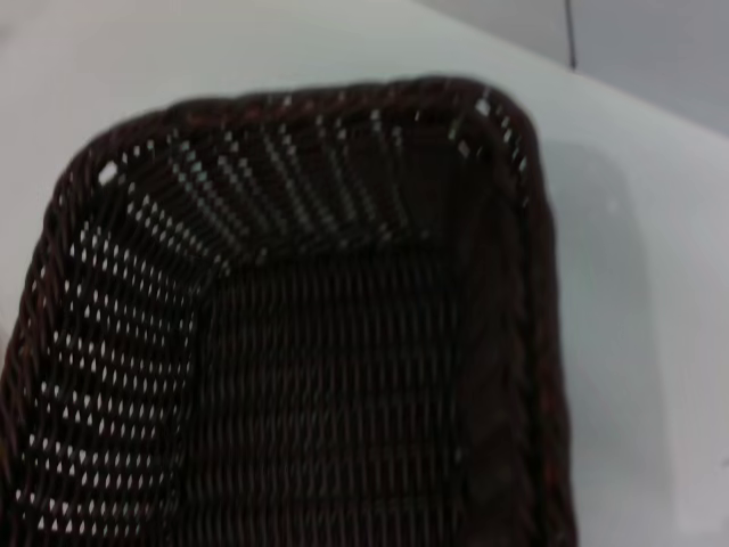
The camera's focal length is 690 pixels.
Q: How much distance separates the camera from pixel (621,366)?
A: About 0.392 m from the camera.
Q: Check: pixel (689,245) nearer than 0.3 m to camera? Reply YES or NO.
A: NO
